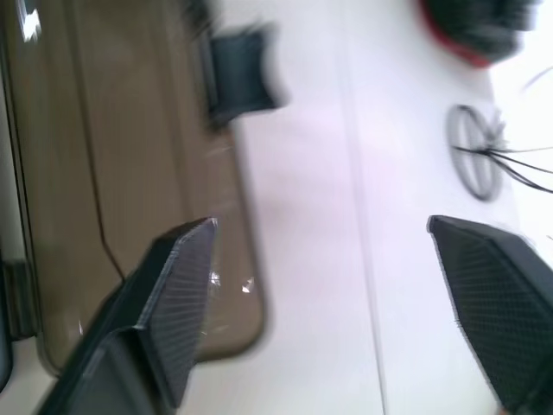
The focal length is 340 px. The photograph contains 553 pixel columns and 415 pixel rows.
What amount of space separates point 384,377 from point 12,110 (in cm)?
30.0

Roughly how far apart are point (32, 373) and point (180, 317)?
10.5 cm

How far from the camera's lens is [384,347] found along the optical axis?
280 millimetres

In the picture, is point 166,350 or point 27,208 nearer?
point 166,350

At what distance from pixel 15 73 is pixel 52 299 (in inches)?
3.85

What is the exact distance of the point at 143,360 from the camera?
0.061m

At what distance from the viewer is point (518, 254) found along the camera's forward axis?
67 mm

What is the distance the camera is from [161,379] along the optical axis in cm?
6.3

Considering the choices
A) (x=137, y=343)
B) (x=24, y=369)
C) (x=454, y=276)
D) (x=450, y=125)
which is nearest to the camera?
(x=137, y=343)

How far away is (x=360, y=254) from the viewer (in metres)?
0.282

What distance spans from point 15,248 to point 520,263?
0.546 ft

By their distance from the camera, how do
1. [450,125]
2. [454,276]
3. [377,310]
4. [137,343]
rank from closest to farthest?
[137,343] < [454,276] < [377,310] < [450,125]

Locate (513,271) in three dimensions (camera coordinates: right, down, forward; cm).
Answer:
(4.6, 1.2, 6.4)

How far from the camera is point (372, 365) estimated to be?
0.268 m

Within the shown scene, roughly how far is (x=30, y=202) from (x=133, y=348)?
11.3cm

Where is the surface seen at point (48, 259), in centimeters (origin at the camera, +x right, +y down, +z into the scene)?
(-9.3, 2.2, 14.0)

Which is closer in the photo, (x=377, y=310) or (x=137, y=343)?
(x=137, y=343)

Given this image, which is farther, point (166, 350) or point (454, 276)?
point (454, 276)

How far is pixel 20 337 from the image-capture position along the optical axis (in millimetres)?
132

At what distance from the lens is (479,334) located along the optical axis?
0.077 m

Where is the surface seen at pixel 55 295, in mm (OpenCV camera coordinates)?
(-90, 37, 140)

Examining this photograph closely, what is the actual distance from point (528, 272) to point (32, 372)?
0.166 metres

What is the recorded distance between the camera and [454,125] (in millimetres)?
472
